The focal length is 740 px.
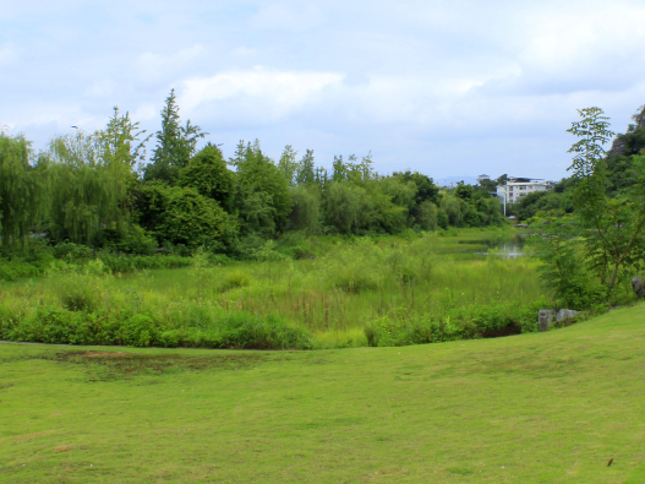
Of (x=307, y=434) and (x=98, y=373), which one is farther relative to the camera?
(x=98, y=373)

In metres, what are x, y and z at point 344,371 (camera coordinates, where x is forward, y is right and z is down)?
(10.26, 0.32, 1.78)

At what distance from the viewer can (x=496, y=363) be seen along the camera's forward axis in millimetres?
10064

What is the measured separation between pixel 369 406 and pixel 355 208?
43.0 m

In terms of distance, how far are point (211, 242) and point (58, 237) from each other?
7.73m

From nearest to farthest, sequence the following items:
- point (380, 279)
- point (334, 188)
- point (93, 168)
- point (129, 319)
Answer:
point (129, 319) → point (380, 279) → point (93, 168) → point (334, 188)

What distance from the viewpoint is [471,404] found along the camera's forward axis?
7.66 metres

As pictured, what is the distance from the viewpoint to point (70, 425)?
7341mm

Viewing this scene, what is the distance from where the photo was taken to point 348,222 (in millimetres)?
50616

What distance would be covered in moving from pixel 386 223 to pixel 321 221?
7.47 m

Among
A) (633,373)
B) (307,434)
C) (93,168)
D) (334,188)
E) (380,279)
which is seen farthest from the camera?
(334,188)

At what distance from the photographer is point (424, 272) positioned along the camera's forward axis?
2403 centimetres

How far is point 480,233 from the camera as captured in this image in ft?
215

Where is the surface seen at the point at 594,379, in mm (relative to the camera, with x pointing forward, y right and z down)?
(8398, 3137, 1577)

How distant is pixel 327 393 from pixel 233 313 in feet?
25.5

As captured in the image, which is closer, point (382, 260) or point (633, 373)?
point (633, 373)

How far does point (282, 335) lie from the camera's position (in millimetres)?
14629

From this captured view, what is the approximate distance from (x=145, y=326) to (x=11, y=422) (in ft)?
24.5

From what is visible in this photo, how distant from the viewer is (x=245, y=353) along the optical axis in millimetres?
12736

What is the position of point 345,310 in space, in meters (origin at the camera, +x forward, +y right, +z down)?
(19.45, 0.64, 1.79)

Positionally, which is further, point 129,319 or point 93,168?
point 93,168

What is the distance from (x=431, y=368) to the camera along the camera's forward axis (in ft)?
33.0

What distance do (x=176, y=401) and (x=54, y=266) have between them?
22.2m
